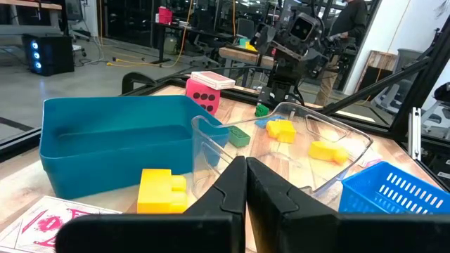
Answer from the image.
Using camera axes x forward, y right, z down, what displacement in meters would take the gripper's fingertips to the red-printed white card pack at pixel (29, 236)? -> (0.101, -0.194, 0.081)
